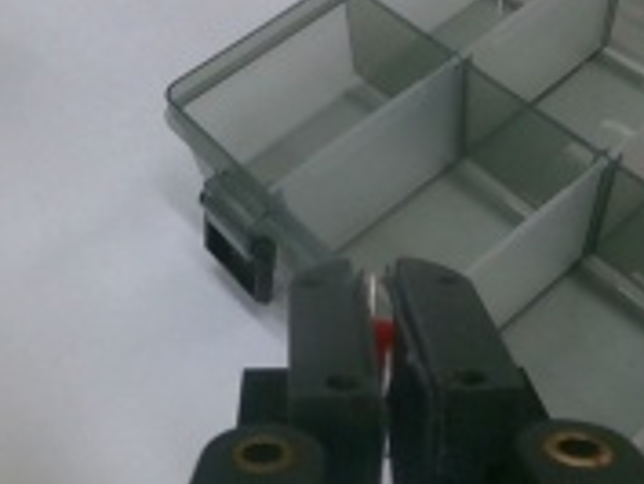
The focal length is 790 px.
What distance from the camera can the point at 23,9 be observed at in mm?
315

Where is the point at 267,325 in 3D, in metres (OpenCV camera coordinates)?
(-0.015, 0.024, 0.220)

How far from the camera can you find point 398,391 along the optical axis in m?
0.09

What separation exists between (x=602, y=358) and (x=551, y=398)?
0.68 inches

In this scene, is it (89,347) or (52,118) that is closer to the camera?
(89,347)

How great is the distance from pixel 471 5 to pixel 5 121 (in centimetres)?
16.9

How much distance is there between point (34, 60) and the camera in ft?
0.98

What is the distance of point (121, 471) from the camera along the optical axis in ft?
0.66

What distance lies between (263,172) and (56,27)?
0.12 m

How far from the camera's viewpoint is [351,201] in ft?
0.71

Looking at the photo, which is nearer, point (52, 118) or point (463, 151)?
point (463, 151)

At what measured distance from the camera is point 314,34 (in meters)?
0.24

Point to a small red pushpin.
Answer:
(380,332)

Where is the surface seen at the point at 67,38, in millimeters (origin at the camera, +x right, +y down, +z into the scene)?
(-97, -77, 301)

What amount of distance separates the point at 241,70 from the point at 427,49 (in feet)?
0.17

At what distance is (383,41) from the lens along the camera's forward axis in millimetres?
235

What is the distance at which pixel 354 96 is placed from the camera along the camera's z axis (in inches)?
10.29

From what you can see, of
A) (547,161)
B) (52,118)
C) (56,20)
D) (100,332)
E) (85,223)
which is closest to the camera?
(547,161)
